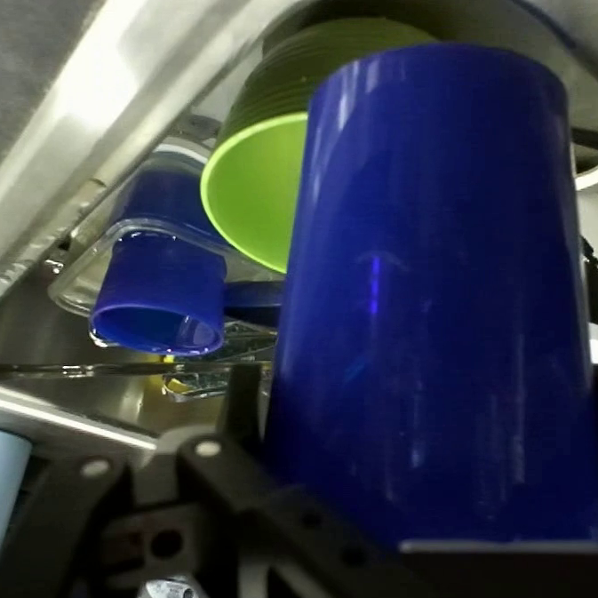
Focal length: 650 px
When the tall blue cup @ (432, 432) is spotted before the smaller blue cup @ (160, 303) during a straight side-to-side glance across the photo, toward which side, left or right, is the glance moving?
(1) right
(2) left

2

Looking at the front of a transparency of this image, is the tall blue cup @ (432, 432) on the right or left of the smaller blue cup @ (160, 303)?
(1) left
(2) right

2

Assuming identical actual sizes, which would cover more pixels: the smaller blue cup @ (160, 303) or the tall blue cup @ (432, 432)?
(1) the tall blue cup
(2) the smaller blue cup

1

